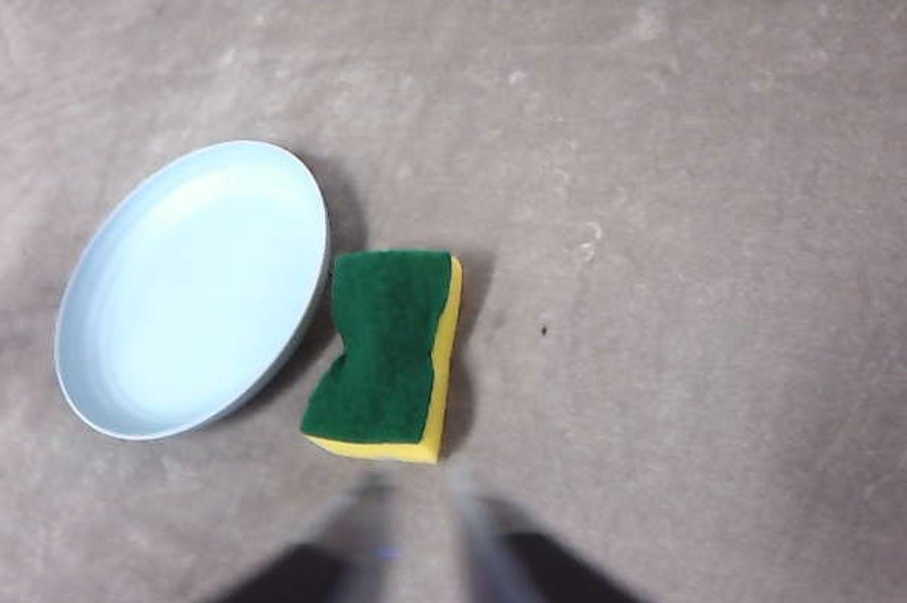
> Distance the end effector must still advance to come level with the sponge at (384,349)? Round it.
Approximately 14 cm
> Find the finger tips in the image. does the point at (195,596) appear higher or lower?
Lower
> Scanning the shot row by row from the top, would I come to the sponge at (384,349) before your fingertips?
Yes
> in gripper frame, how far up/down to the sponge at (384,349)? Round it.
Down 3 cm
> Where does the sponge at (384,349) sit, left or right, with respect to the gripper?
Left
